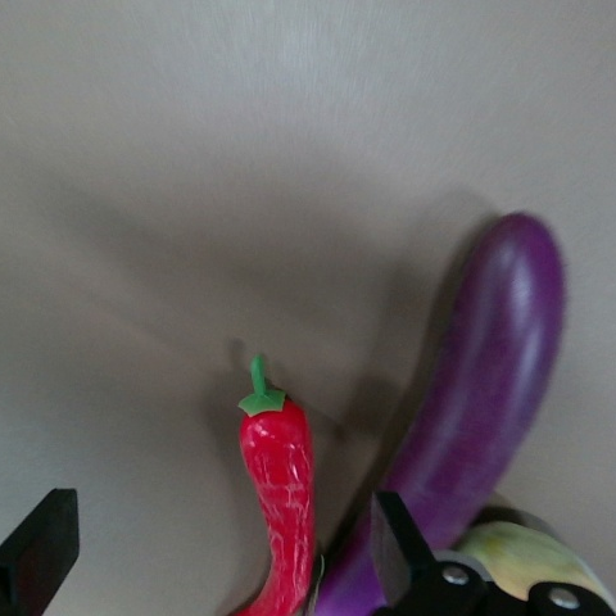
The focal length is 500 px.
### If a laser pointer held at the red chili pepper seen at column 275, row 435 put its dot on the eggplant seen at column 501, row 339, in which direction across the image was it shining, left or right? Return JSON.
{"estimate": "right"}

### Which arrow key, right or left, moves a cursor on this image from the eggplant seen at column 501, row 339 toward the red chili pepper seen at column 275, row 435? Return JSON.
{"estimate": "left"}

